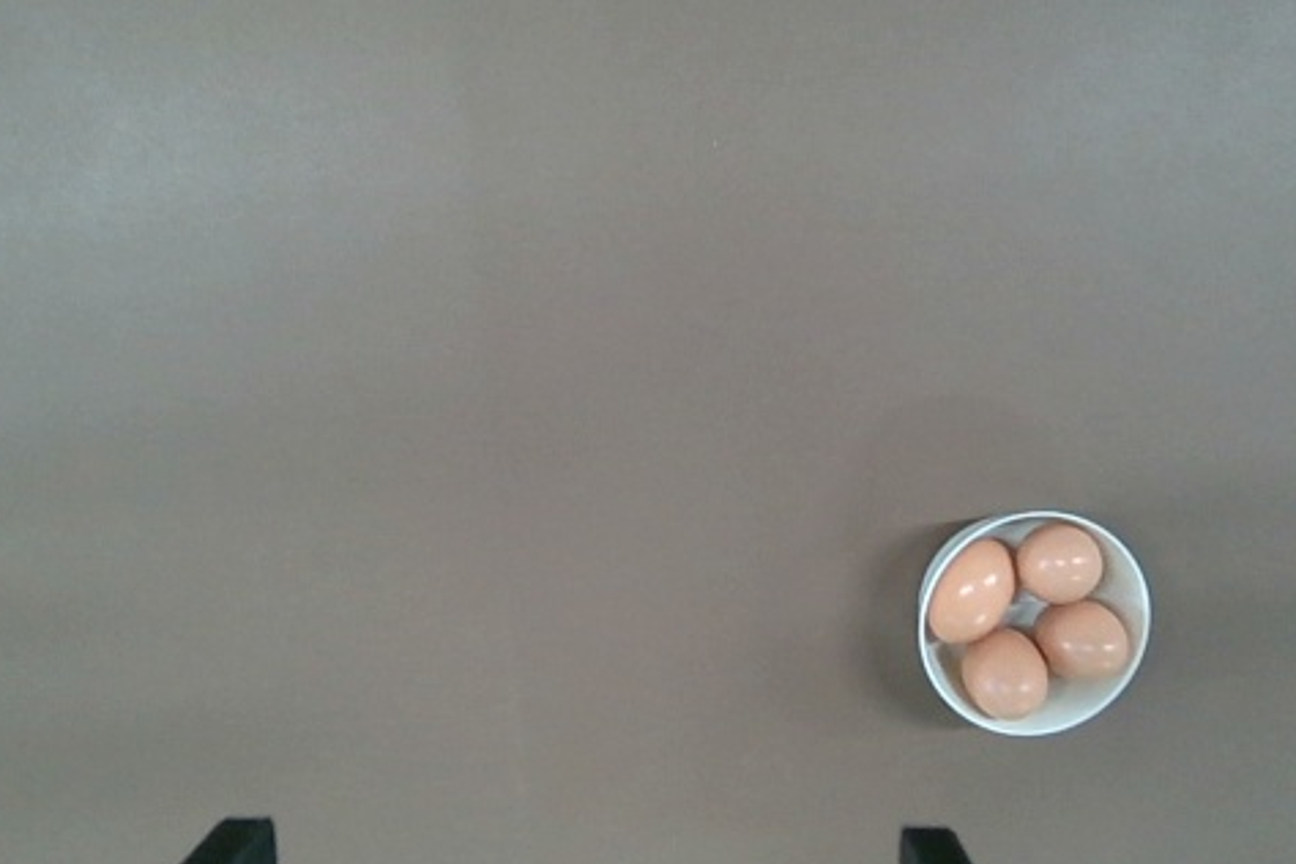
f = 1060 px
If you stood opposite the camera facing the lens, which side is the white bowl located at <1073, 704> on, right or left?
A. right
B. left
B
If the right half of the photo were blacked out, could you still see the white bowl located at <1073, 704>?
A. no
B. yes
A
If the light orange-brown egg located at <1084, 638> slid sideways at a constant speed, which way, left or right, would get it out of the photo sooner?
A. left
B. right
B
